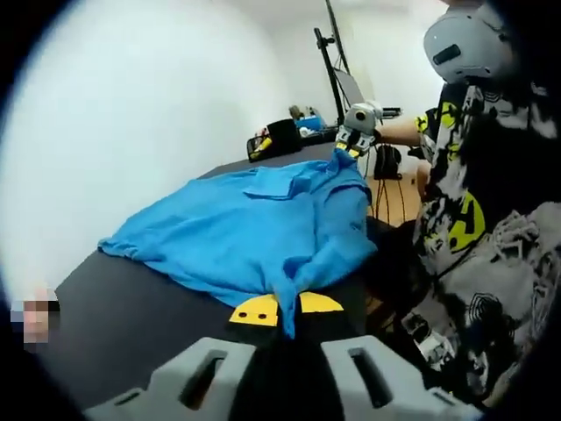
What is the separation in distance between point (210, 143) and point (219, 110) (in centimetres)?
24.1

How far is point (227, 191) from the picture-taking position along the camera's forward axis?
0.404 meters

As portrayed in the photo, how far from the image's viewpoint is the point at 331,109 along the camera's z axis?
2160 millimetres

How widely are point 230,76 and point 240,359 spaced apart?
4.756 feet

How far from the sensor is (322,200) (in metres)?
0.243

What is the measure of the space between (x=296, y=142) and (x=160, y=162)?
575 millimetres

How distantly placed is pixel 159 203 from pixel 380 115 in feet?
2.312

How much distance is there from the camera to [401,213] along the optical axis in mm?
1499

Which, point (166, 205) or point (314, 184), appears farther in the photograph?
point (166, 205)

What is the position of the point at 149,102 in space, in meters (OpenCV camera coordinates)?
(-0.564, -0.454, 0.518)

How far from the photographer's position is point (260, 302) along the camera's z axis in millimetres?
96

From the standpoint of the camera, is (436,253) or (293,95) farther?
(293,95)

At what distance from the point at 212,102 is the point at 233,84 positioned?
31.9 cm

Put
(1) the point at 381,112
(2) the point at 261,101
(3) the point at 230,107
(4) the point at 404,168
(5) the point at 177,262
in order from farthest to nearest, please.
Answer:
(4) the point at 404,168 > (2) the point at 261,101 > (3) the point at 230,107 > (1) the point at 381,112 > (5) the point at 177,262

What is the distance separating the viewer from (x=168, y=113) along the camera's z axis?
625 millimetres

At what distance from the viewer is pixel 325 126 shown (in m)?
1.783

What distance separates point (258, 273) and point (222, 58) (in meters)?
1.419

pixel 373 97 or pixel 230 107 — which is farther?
pixel 373 97

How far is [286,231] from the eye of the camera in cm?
18.6

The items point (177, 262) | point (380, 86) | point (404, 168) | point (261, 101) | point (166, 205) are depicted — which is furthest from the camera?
point (404, 168)

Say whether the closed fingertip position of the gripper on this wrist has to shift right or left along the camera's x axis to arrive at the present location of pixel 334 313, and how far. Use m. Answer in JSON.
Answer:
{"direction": "right", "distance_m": 0.027}

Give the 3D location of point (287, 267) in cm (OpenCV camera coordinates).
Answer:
(0.3, 4.3, 13.8)

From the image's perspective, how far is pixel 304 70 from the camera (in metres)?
1.962

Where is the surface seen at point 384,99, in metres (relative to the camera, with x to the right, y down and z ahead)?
(1.258, -1.403, 1.779)

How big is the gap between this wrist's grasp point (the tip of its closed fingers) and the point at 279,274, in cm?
0.7

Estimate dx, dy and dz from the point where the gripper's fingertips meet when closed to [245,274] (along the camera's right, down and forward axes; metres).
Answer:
(-0.029, 0.002, 0.021)

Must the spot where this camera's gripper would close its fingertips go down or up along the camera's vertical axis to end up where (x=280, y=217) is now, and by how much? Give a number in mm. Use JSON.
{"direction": "up", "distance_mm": 42}
